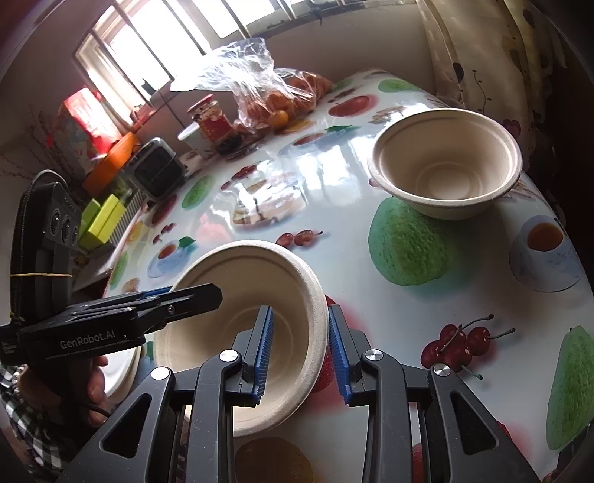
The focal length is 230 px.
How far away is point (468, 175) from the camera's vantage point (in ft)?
0.513

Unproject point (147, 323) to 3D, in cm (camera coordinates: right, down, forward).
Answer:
(-7.8, 3.7, 9.7)

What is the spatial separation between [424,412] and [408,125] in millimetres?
223

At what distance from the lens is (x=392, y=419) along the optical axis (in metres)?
0.046

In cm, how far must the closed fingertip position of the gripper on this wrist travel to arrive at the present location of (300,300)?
1.6

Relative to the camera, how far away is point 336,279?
0.582 feet

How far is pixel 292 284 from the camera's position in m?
0.145

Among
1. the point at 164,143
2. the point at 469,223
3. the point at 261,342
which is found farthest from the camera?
the point at 164,143

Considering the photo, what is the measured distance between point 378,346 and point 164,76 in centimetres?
89.7

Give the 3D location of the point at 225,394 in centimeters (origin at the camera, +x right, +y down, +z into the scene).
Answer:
(-2.3, 4.7, 6.2)

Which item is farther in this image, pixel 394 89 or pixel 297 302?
pixel 394 89

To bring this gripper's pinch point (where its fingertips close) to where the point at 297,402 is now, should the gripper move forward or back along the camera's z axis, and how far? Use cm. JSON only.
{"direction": "back", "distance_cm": 3.8}

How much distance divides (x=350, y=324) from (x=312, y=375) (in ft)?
0.212

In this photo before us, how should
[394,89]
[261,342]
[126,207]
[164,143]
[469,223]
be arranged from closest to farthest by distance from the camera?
[261,342] < [469,223] < [394,89] < [164,143] < [126,207]

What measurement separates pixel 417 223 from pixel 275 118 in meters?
0.349

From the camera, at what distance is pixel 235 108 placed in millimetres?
595

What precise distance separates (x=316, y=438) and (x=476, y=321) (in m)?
0.129

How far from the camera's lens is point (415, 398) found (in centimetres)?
6.2

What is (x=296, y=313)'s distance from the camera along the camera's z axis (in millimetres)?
152

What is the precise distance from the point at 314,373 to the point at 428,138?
0.721ft

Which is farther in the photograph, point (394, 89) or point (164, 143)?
point (164, 143)

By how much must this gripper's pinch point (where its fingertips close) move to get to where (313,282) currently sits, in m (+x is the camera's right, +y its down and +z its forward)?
(0.008, -0.020, -0.005)

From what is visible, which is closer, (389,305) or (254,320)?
(389,305)

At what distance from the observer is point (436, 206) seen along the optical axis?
4.61 inches

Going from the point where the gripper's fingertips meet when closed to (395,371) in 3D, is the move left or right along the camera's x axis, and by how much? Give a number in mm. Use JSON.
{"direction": "right", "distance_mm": 33}

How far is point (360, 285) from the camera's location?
0.543 feet

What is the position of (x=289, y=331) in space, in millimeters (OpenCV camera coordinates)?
(-5, 58, 159)
